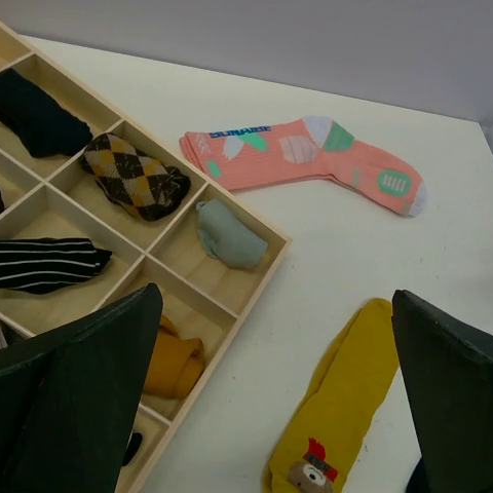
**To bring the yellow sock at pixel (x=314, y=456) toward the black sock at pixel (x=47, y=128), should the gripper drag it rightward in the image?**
no

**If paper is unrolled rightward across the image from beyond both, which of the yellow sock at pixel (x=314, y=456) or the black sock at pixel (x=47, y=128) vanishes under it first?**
the black sock

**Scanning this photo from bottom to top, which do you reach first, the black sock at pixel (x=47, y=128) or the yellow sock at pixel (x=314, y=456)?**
the yellow sock

